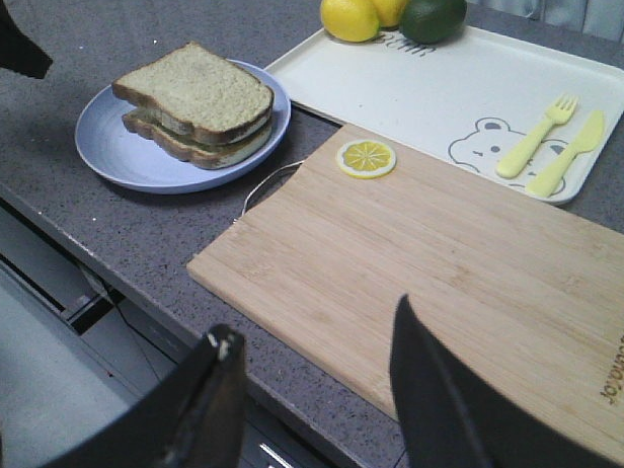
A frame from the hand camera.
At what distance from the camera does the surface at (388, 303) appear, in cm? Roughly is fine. It's roughly 38 cm from the lens.
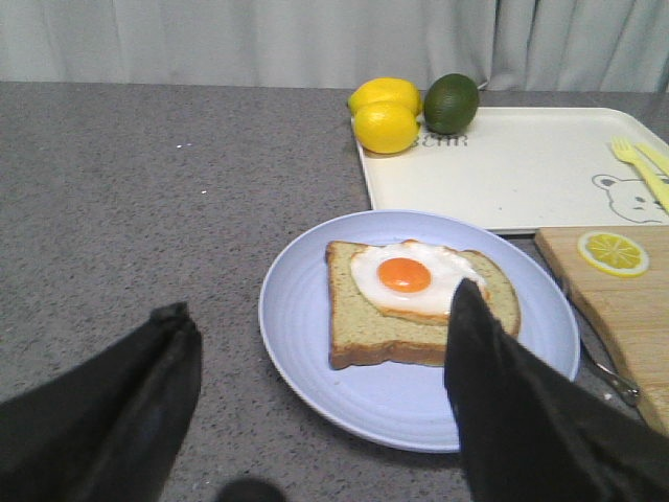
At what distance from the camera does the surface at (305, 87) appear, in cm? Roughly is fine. It's roughly 76 cm from the lens.
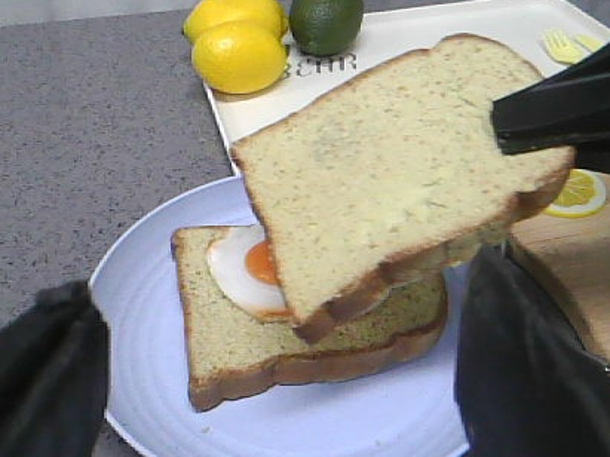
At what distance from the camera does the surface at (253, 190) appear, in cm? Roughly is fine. It's roughly 34 cm from the lens.
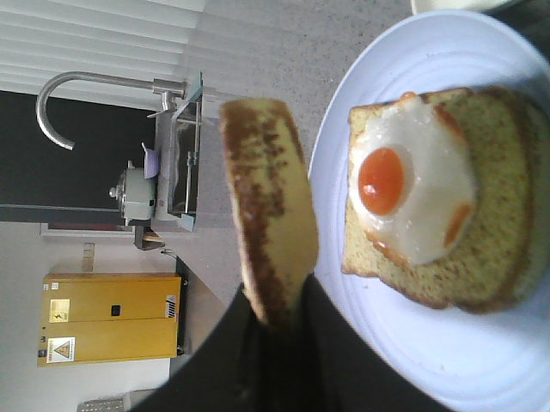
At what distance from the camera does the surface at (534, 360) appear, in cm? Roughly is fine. It's roughly 18 cm from the lens.
